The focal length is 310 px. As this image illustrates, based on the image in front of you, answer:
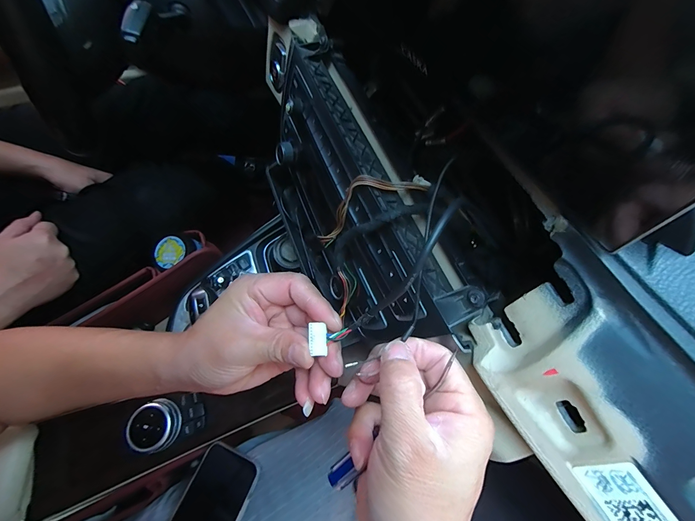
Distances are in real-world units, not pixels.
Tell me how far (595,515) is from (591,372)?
0.279 ft

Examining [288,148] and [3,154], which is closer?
[288,148]

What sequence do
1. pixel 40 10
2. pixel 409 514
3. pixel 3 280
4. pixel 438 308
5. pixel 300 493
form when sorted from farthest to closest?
pixel 3 280
pixel 300 493
pixel 40 10
pixel 438 308
pixel 409 514

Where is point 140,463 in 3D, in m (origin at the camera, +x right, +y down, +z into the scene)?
(-0.268, 0.262, 0.405)

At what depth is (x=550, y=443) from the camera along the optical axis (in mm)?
179

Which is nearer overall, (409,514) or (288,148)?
(409,514)

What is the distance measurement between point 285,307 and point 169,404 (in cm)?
29.5

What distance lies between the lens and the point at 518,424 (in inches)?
7.32

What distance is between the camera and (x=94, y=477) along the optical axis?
394 millimetres

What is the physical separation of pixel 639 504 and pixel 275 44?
0.499 metres

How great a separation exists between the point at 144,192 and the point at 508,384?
0.485 metres

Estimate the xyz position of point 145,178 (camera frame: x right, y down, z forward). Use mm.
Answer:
(-287, -117, 443)

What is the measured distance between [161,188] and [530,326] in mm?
469

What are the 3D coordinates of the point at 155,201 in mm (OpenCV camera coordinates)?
(-269, -83, 439)

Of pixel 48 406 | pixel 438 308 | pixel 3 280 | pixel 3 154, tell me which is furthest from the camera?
pixel 3 154

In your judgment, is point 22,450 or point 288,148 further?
point 22,450

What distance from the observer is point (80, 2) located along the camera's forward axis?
0.306 metres

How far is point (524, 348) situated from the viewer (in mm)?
186

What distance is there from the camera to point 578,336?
0.520ft

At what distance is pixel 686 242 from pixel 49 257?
0.622 m

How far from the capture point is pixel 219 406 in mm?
410

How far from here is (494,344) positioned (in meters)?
0.199

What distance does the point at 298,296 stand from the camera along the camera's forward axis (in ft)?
0.685
